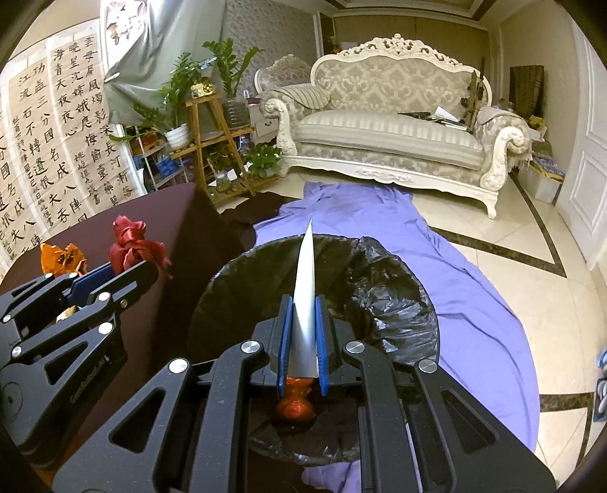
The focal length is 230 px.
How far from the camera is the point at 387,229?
117.5cm

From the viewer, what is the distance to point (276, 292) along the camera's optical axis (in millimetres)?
340

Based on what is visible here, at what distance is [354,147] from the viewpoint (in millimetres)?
1401

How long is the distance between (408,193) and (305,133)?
0.80 metres

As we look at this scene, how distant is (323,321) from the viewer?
0.10 meters

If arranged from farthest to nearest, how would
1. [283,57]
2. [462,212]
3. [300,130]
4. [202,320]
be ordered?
[283,57] → [300,130] → [462,212] → [202,320]

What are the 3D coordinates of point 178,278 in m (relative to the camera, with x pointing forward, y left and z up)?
(0.217, 0.131, -0.035)

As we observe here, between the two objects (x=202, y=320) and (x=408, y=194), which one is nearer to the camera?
(x=202, y=320)

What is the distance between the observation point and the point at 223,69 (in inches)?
41.61

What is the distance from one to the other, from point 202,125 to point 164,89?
0.36m

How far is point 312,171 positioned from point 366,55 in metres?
1.25

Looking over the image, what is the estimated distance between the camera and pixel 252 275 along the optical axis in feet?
1.03

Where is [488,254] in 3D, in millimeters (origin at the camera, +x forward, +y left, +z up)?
(964, -978, -49)

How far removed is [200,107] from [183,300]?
55.43 inches

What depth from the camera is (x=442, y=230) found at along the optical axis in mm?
1141

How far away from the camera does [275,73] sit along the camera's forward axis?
262.4 cm

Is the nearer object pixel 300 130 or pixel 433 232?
pixel 433 232
